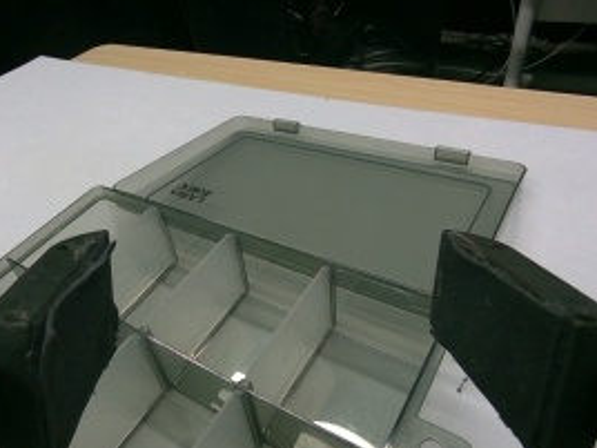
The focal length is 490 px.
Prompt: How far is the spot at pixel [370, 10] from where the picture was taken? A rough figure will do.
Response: 184 centimetres.

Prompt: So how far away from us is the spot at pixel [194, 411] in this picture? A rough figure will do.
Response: 20 centimetres.

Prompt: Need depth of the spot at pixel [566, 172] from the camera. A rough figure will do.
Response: 30 centimetres.

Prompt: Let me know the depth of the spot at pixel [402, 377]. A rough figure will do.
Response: 21 centimetres.

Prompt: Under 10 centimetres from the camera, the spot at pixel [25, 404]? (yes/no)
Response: Yes.

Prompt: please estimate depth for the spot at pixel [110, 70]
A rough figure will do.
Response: 51 centimetres.

